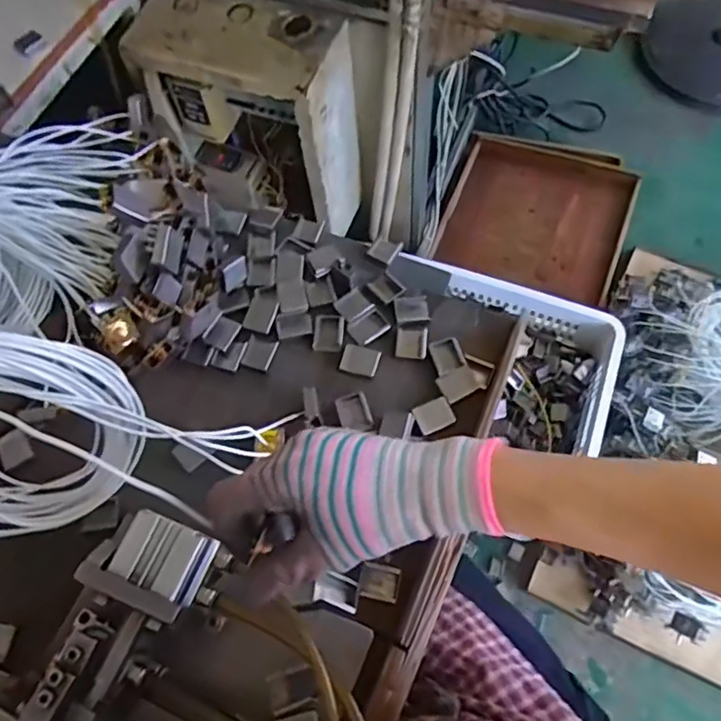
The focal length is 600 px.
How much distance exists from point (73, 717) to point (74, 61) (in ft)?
2.723

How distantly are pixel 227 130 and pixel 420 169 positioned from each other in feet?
1.178

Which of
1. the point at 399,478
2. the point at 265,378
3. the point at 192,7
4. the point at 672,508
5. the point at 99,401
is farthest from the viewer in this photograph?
the point at 192,7

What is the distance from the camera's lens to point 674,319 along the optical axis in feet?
3.485

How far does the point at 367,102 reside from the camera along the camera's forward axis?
3.377ft

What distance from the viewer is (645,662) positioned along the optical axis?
107.8 centimetres

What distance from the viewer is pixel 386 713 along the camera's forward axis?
0.411 metres

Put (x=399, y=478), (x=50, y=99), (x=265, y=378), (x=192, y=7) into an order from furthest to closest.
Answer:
(x=192, y=7) > (x=50, y=99) > (x=265, y=378) > (x=399, y=478)

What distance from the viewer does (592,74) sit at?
1.688 meters

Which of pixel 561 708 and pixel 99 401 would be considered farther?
pixel 561 708

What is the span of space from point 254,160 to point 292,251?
640 millimetres

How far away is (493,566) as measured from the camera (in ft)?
3.818

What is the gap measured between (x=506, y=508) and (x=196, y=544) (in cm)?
22.0

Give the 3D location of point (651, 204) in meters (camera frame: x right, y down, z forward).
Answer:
(0.794, -0.425, 1.622)

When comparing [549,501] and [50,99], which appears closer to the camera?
[549,501]

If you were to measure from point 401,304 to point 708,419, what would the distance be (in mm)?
780

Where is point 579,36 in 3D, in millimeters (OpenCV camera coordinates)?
(285, -423, 777)

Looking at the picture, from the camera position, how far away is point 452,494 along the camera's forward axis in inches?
11.95

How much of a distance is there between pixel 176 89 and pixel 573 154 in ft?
3.344

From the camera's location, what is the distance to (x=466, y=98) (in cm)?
149.7

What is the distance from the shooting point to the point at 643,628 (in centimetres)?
107.4

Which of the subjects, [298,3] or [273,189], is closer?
[298,3]

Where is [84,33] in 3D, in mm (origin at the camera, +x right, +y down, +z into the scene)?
(-393, -467, 849)
